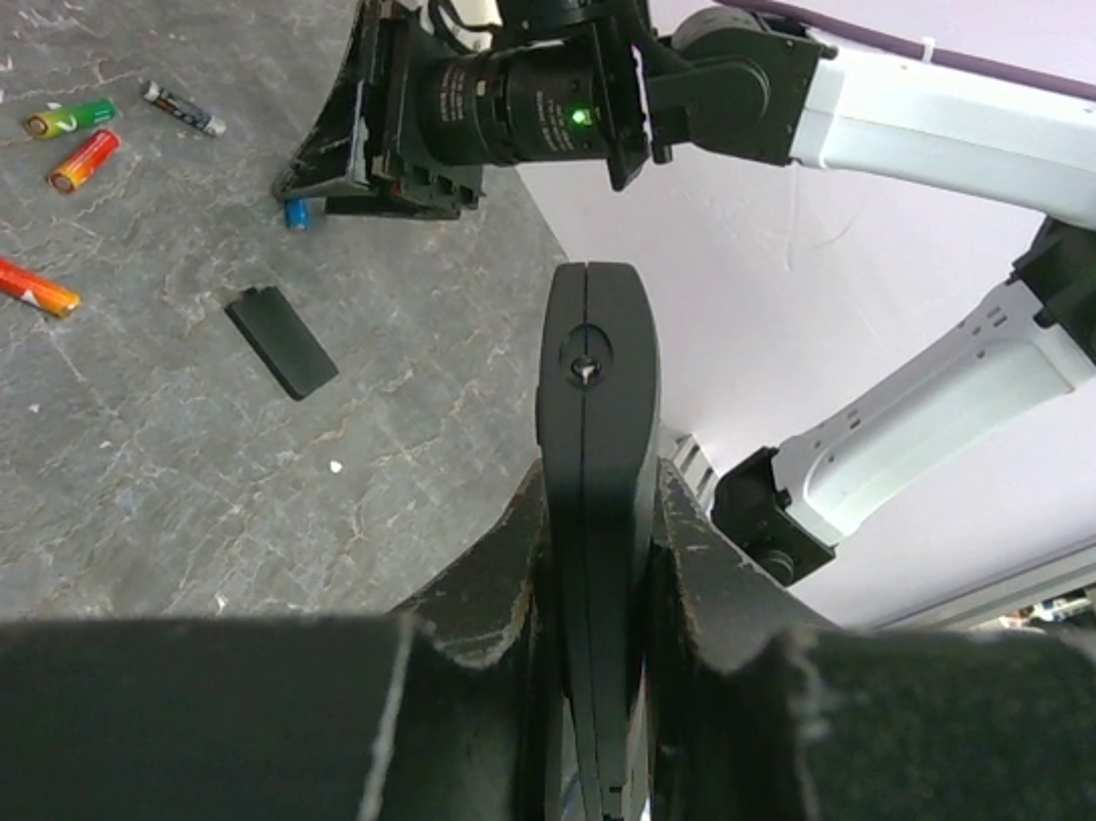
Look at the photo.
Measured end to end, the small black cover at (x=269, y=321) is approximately 0.059m.
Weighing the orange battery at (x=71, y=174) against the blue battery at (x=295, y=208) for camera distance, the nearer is the orange battery.
